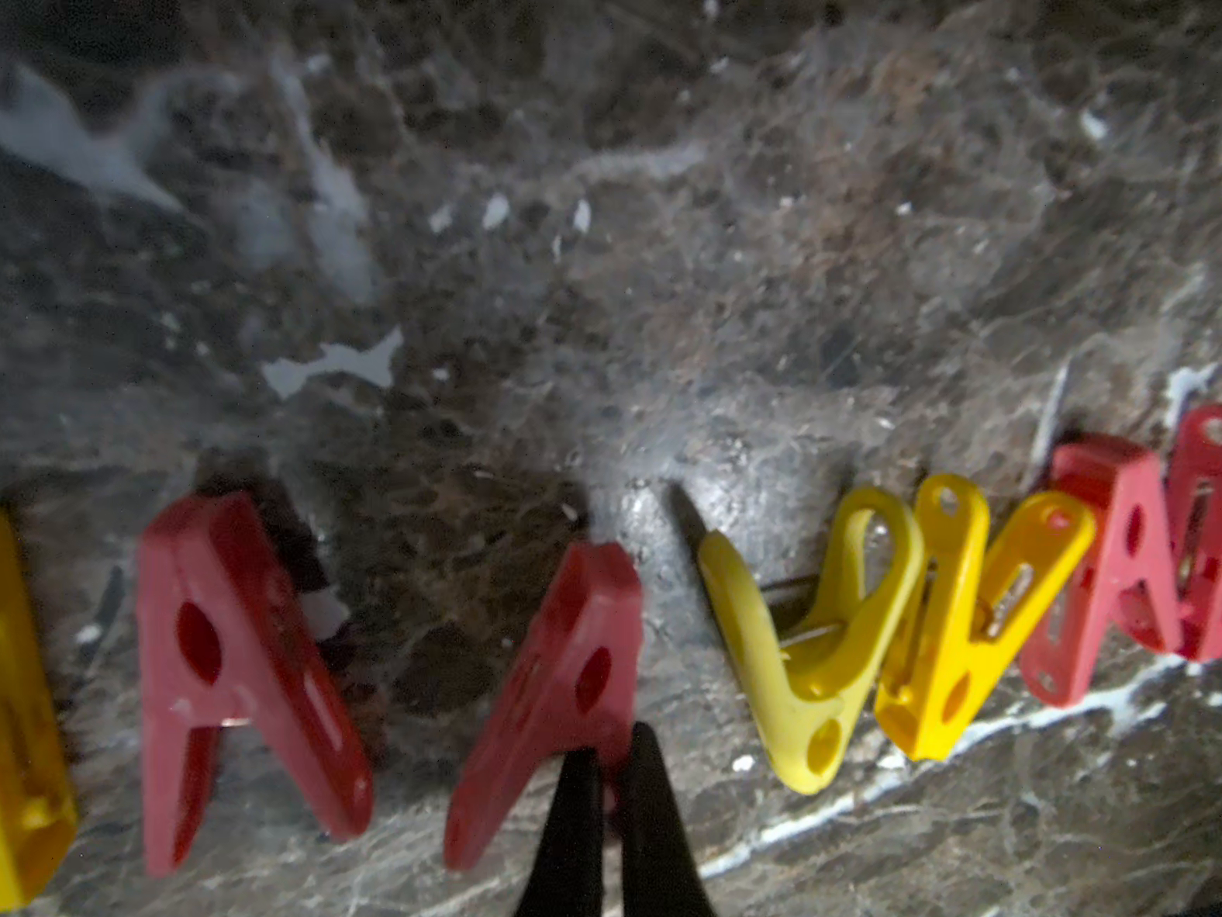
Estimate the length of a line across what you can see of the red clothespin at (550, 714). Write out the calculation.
Physical span: about 2.2 cm
Endpoints: (501, 692), (628, 750)
Span in the image = sqrt((628 - 501)^2 + (750 - 692)^2) = 140 px
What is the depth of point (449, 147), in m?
0.066
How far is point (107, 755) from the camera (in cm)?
8.1
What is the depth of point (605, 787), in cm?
8.3
